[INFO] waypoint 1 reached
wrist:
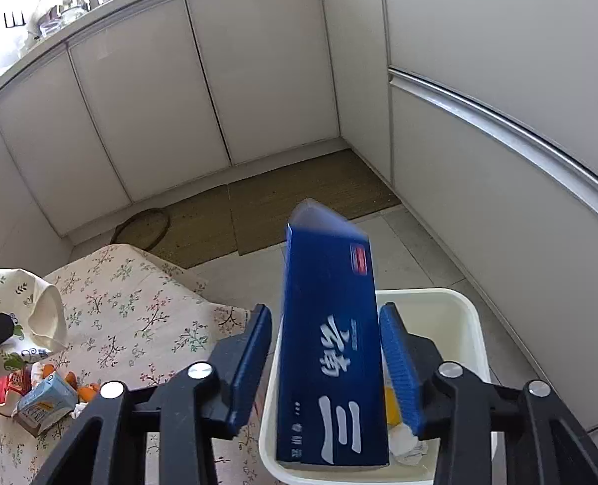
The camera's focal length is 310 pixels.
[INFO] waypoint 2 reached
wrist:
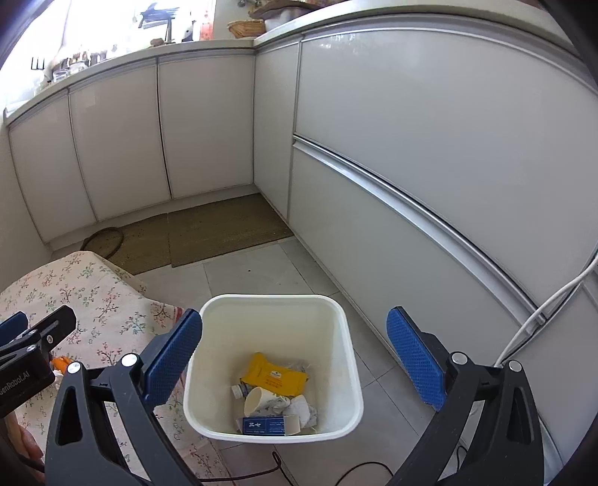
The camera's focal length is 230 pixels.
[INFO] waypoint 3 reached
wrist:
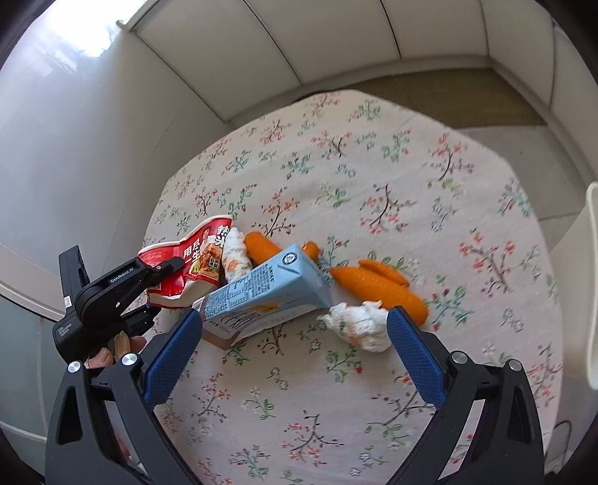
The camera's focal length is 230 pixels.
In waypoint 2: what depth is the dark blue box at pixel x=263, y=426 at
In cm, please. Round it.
About 32 cm
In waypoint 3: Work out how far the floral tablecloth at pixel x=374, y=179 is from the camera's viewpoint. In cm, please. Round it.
About 21 cm
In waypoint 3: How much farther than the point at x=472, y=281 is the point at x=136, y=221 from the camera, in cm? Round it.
About 39 cm
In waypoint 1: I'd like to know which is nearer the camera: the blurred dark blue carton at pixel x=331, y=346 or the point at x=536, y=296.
The blurred dark blue carton at pixel x=331, y=346
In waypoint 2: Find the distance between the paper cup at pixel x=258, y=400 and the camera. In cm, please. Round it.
About 36 cm
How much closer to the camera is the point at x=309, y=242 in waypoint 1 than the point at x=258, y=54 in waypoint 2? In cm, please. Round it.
52 cm
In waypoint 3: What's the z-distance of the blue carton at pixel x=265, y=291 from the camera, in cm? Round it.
About 15 cm
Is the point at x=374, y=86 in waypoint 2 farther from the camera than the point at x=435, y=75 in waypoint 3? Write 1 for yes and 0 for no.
0
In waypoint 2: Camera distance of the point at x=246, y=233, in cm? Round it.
About 90 cm
